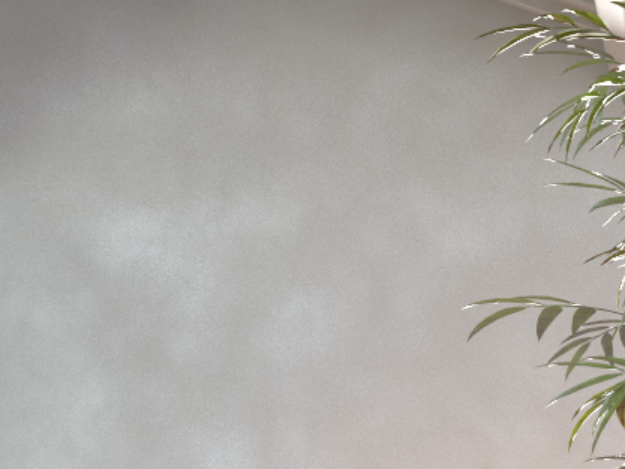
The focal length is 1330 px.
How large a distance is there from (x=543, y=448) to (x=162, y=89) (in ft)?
10.2

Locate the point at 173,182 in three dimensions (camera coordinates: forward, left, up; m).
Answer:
(8.04, 0.85, 0.32)

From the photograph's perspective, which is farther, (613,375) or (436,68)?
(436,68)

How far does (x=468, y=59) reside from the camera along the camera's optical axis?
25.2 feet

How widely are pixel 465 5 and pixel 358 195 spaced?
124 centimetres

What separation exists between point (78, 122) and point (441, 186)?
2337 millimetres

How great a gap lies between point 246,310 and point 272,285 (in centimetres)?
21

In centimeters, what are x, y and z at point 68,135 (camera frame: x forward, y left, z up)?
(829, 154, 62)

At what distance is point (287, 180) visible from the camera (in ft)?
25.8

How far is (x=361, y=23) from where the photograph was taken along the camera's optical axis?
7882 millimetres

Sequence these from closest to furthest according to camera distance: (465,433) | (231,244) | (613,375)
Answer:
(613,375)
(465,433)
(231,244)

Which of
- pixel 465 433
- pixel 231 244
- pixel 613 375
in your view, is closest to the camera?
pixel 613 375

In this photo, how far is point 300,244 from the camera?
777cm

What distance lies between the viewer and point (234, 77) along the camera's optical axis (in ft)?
26.4

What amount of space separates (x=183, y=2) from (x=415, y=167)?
1.83 metres

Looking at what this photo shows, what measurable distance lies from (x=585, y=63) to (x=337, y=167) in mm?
4978

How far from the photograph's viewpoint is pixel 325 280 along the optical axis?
769 cm

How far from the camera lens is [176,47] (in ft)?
26.8

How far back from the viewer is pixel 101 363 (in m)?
7.98

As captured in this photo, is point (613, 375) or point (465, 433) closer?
point (613, 375)

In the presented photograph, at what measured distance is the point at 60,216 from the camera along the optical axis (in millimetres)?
8217

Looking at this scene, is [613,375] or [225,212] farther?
[225,212]

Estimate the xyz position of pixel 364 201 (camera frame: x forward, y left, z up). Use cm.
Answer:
(771, -30, 19)
